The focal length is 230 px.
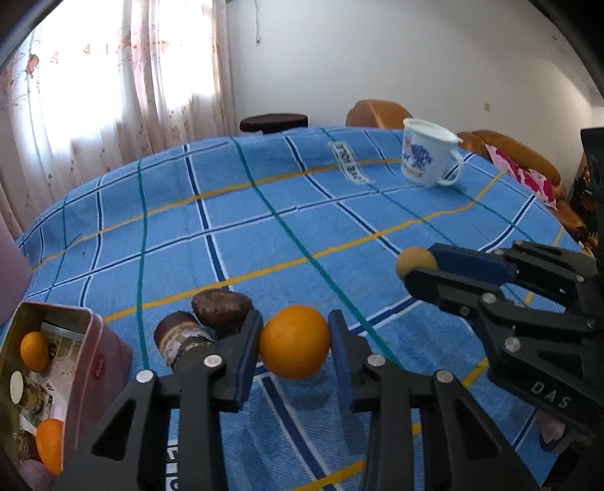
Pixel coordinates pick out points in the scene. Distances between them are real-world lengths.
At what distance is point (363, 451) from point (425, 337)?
0.297ft

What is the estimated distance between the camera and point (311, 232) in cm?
23.3

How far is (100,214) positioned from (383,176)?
0.44m

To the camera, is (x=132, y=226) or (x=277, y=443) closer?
(x=277, y=443)

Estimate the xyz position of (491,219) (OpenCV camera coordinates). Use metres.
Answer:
(0.288, -0.044, 0.265)

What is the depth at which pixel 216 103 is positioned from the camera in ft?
5.53

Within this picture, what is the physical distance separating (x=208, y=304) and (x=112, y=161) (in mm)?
1222

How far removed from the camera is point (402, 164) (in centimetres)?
36.4

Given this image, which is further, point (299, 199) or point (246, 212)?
point (299, 199)

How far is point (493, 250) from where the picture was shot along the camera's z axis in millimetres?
216

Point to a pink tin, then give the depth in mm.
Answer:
(108, 352), 98 mm

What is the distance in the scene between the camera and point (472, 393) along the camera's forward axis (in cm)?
10.1

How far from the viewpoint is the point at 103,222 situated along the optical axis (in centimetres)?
23.8

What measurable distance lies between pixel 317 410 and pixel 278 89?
254.1cm

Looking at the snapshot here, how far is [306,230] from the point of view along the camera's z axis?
0.23 metres

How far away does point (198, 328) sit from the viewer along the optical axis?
0.12m

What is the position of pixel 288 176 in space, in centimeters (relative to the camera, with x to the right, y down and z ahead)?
(-1.9, -9.9, 32.3)

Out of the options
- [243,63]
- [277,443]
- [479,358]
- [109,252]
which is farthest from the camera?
[243,63]

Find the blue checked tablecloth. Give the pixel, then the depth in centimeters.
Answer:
(264, 234), 23.0 centimeters
